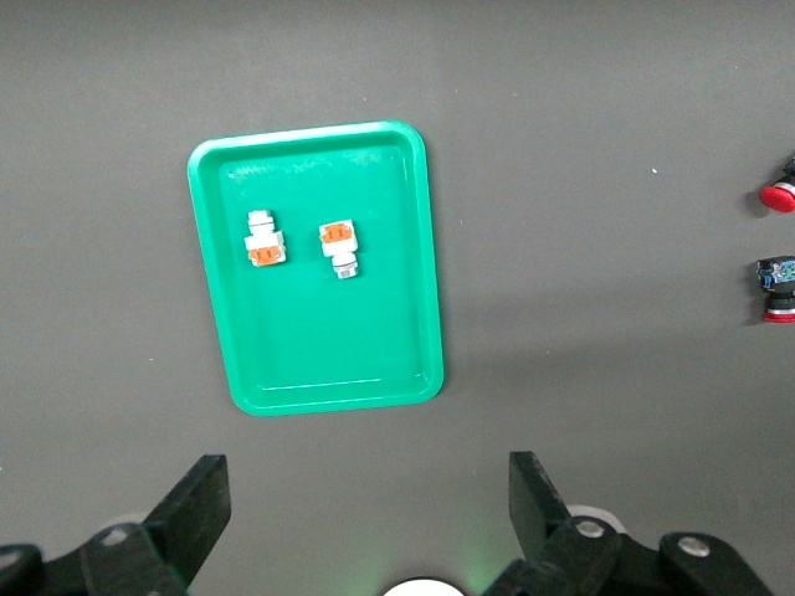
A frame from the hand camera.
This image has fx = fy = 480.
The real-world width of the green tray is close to 267 millimeters.
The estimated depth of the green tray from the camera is 611 millimeters.
